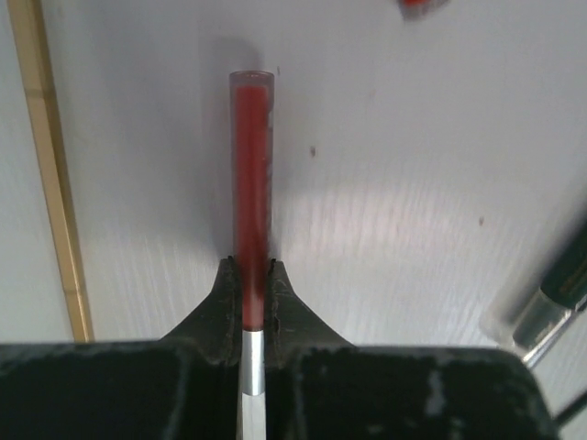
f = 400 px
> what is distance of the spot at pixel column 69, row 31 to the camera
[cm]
10.5 cm
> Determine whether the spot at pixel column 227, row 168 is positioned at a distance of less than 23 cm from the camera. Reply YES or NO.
YES
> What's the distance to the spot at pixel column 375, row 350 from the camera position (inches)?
1.4 in
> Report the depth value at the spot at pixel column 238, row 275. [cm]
12.4 cm
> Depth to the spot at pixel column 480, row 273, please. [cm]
16.9 cm
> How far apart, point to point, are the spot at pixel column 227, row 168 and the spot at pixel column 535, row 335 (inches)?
5.8 in
